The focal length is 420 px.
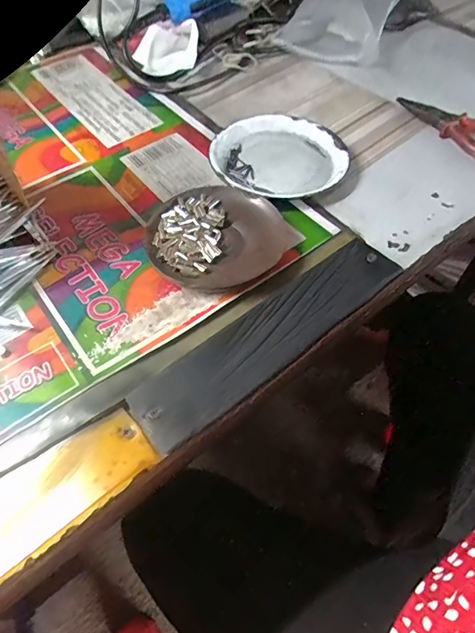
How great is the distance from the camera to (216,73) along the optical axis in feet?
1.760

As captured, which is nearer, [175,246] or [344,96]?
[175,246]

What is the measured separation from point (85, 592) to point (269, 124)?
842 mm

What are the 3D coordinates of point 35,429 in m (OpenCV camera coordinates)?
(-0.130, 0.073, 0.271)

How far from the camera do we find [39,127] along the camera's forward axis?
0.472m

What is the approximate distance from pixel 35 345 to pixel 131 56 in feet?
1.400

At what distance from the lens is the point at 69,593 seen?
0.767 metres

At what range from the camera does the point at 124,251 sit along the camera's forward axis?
36.1cm

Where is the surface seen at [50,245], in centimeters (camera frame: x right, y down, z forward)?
(-15.8, -6.0, 35.5)

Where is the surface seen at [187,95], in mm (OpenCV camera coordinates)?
(-61, -271, 516)

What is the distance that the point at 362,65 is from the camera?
21.83 inches

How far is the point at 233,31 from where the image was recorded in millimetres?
582

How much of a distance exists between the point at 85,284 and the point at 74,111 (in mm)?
266

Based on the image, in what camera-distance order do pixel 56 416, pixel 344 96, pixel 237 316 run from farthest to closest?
1. pixel 344 96
2. pixel 237 316
3. pixel 56 416

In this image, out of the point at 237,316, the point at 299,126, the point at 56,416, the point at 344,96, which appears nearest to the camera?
the point at 56,416

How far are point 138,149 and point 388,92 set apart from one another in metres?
0.393

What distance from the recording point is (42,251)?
0.350m

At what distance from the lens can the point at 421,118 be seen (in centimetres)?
47.5

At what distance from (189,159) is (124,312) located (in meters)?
0.193

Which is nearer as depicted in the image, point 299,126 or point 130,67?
point 299,126

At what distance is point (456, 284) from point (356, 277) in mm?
301

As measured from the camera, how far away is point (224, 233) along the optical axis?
363mm

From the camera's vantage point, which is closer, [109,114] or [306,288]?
[306,288]
